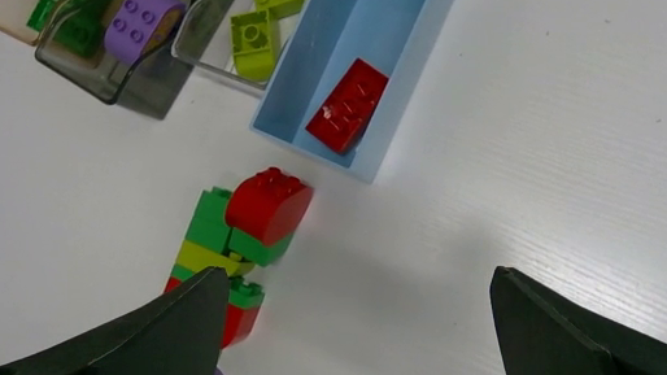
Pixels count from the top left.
Prompt: If the robot kept only the left half of the image, would the purple brick at (148, 13) still be visible?
Response: Yes.

Prompt: Turned upside down, would this picture show the purple brick at (148, 13) on the gripper's left?
Response: No.

